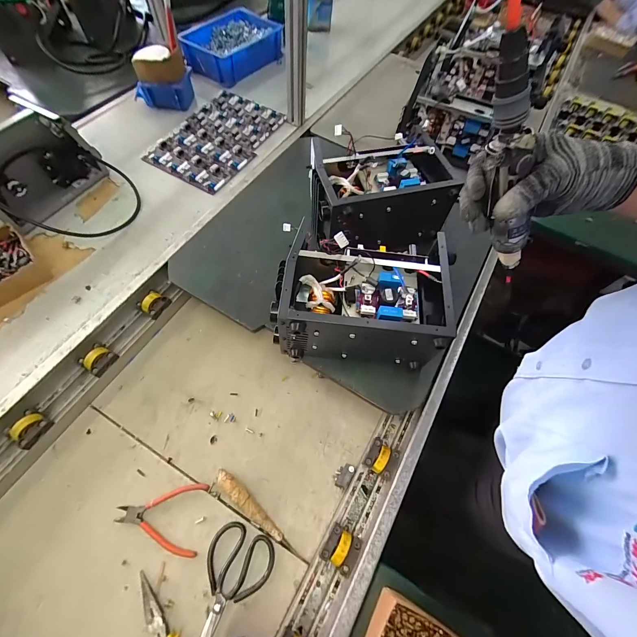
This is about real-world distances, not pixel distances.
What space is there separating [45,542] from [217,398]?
1.089 ft

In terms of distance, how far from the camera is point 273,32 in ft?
3.381

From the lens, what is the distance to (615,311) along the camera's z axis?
32.5 centimetres

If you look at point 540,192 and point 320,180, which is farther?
point 320,180

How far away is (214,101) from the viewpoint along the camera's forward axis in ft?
3.155

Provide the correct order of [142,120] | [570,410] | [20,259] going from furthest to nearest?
[142,120]
[20,259]
[570,410]

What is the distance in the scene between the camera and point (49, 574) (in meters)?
0.482

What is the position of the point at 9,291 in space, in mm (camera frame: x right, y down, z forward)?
(-600, -52, 605)

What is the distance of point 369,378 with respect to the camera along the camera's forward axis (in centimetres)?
57.8

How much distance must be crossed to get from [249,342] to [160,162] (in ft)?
1.789

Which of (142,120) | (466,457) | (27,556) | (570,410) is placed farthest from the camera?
(466,457)

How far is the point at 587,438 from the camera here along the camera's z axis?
260mm

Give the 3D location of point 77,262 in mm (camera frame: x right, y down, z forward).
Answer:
(-515, -119, 668)

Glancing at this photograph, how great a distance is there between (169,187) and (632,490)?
0.929 meters

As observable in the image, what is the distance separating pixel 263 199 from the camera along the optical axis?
2.540 feet

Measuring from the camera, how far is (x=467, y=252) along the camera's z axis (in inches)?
28.64

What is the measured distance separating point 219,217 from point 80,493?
0.607 m

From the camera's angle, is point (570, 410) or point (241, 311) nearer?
point (570, 410)

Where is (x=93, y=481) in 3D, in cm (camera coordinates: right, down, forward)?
(-39.1, 28.3, 54.3)

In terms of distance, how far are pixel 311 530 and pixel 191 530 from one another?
20.2cm

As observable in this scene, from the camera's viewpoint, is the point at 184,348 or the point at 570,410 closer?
the point at 570,410

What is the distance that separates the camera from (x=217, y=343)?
0.686 metres

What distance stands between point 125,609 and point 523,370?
26.92 inches
